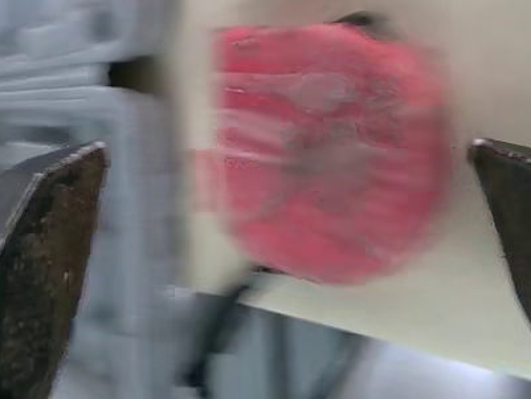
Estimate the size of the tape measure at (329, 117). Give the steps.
True size ≈ 5.0 cm
Edge pixels: (329, 23), (329, 281)
Size in the image = 281 - 23 = 258 px
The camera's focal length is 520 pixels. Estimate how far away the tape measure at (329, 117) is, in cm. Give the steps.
Distance from the camera = focal length · true size / size in the image = 520 · 5.0 / 258 = 10.1 cm
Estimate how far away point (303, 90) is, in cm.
10.4
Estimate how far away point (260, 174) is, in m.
0.114
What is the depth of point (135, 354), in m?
0.170
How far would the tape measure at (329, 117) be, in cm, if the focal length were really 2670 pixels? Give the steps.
Distance from the camera = focal length · true size / size in the image = 2670 · 5.0 / 258 = 51.7 cm
